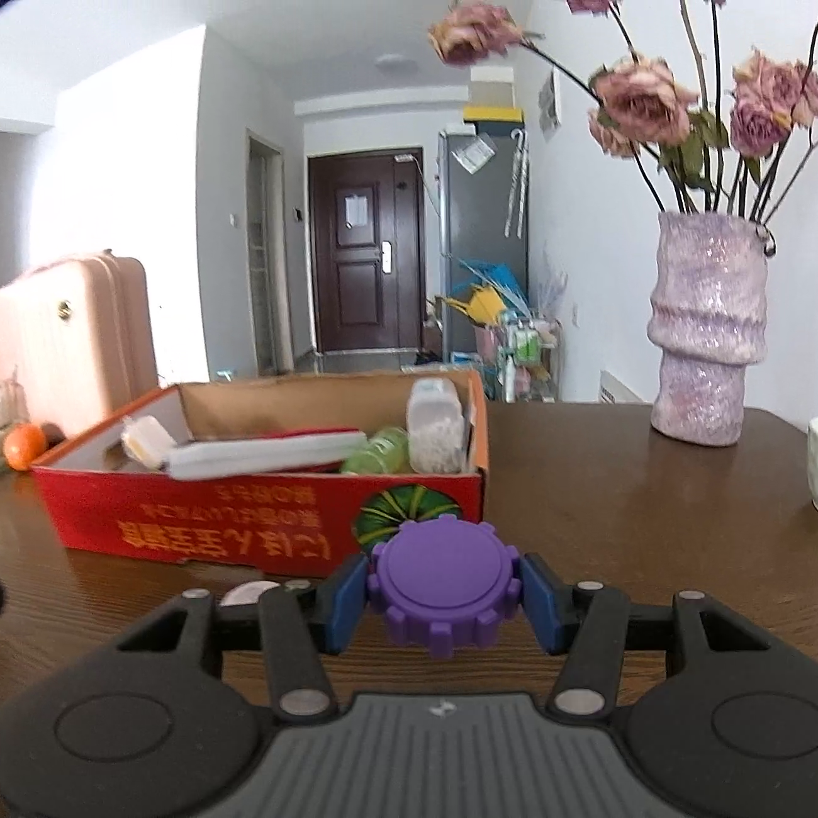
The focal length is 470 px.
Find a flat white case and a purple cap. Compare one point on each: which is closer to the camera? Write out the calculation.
Flat white case: at (267, 450), depth ≈ 23.9 cm
Purple cap: at (443, 582), depth ≈ 13.2 cm
Depths: 13.2 < 23.9
Closer: purple cap
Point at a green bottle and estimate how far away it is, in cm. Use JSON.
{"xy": [377, 450], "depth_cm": 36.2}
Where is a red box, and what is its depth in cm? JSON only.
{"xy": [192, 510], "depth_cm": 24.5}
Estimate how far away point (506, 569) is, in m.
0.14
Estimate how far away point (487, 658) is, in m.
0.21
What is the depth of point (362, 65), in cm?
277.1
